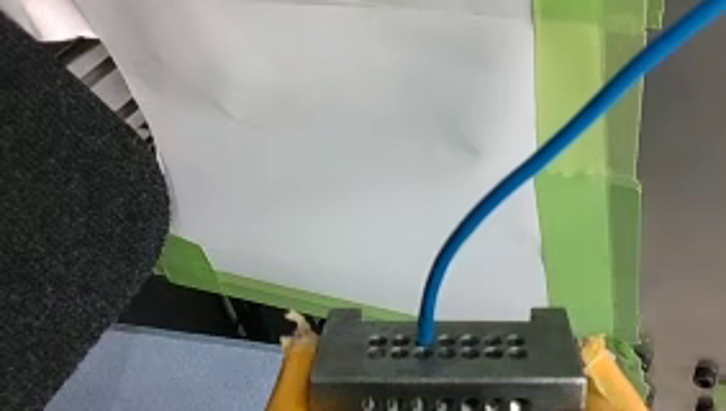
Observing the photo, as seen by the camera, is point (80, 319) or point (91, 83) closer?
point (80, 319)

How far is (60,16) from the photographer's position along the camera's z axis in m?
0.443

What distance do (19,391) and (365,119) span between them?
23.9 cm

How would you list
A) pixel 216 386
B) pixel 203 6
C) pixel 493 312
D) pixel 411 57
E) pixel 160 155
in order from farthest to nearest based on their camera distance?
pixel 216 386
pixel 160 155
pixel 493 312
pixel 203 6
pixel 411 57

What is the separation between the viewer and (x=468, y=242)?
0.370 metres

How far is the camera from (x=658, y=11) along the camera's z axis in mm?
247

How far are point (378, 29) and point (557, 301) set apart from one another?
0.156 m

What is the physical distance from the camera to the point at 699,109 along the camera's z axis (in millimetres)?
261

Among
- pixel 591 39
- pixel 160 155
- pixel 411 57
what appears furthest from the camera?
pixel 160 155

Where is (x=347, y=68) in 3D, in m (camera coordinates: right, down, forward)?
(-0.006, -0.059, 0.340)

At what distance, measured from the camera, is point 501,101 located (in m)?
0.303

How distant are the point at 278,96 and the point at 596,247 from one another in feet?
0.544

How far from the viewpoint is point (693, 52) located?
9.80 inches

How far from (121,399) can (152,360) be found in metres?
0.064

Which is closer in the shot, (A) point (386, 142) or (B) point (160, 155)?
(A) point (386, 142)

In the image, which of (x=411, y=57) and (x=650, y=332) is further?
(x=650, y=332)

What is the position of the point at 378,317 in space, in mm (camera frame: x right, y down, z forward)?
(9, 68, 466)

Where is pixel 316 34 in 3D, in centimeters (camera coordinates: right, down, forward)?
(-1.9, -7.3, 33.9)

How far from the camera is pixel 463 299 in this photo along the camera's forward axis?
404 mm

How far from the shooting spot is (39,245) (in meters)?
0.435

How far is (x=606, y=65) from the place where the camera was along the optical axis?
26.9 cm

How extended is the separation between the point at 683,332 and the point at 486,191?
0.365ft

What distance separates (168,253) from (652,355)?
12.64 inches
